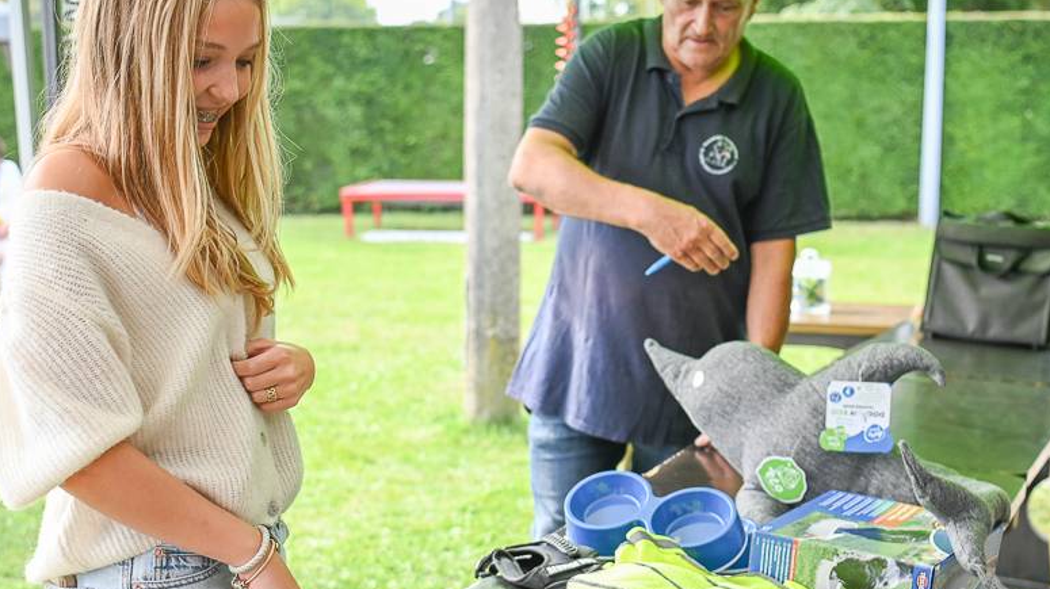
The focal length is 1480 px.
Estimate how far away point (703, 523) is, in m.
2.244
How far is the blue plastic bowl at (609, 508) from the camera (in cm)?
235.4
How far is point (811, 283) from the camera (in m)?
5.449
